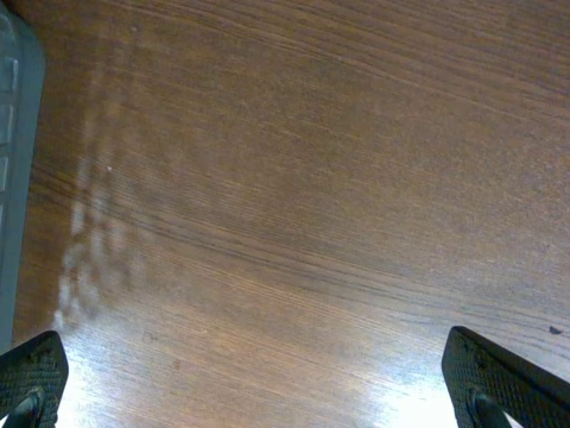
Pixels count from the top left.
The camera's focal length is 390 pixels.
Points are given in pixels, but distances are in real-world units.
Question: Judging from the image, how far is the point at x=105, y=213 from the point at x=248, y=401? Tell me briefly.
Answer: About 8.1 inches apart.

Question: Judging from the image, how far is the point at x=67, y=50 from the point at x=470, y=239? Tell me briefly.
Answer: About 13.4 inches apart.

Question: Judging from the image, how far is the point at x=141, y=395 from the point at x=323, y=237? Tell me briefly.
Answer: About 8.9 inches apart.

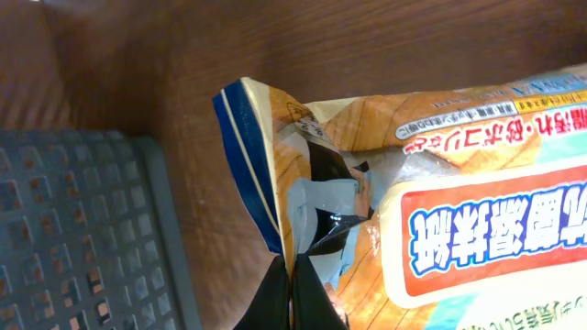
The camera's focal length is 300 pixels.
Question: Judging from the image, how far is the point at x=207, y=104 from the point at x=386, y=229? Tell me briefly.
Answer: About 10.6 inches apart.

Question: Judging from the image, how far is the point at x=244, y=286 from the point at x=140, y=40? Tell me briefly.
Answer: About 13.6 inches apart.

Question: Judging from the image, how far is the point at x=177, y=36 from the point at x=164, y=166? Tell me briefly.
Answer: About 6.7 inches apart.

